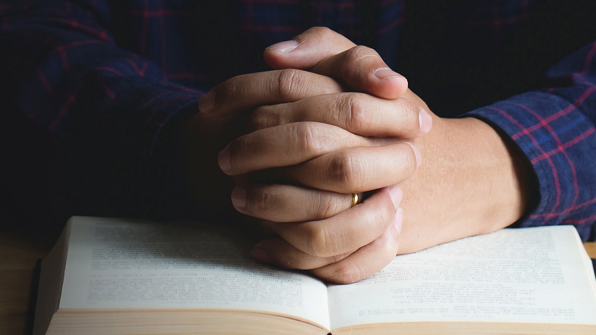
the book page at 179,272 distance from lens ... 0.386 metres
